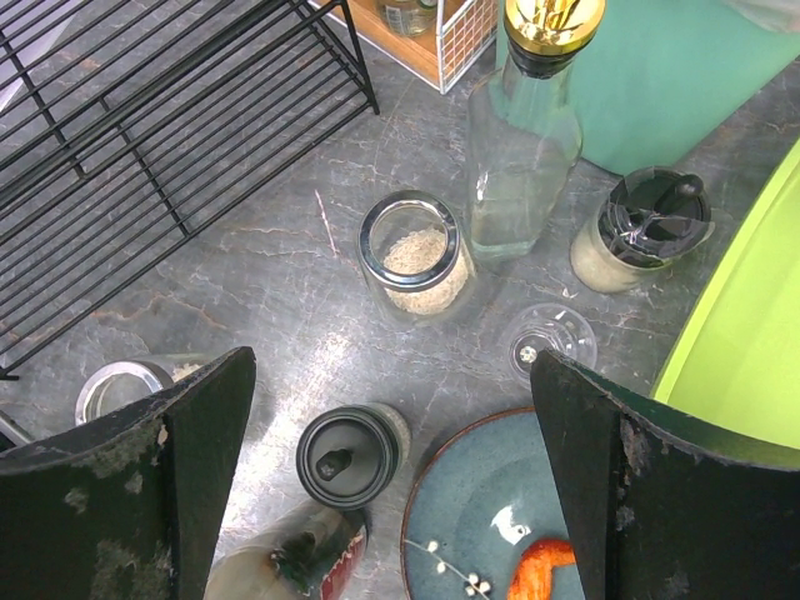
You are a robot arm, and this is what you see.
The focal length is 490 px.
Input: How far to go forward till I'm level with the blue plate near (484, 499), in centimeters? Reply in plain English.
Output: The gripper's remaining advance to be level with the blue plate near (484, 499) is 4.0 centimeters.
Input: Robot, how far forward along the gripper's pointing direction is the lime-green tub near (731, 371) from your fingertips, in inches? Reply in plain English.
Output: The along-axis distance from the fingertips to the lime-green tub near (731, 371) works out to 4.5 inches.
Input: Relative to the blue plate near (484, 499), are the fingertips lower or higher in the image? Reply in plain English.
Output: In the image, the fingertips appear higher than the blue plate near (484, 499).
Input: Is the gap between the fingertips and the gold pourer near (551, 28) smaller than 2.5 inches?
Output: no
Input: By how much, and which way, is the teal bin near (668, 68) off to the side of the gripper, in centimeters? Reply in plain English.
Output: The TCP must translate sideways to align with the teal bin near (668, 68), by 15.8 centimeters to the right.
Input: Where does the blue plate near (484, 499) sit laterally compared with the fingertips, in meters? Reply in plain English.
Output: Relative to the jaws, the side-to-side position of the blue plate near (484, 499) is 0.070 meters to the right.
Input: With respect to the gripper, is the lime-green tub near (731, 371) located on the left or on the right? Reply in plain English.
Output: Relative to the gripper, the lime-green tub near (731, 371) is on the right.
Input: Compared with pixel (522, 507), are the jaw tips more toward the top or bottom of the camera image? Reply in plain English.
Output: The jaw tips are nearer the top of the camera image than pixel (522, 507).
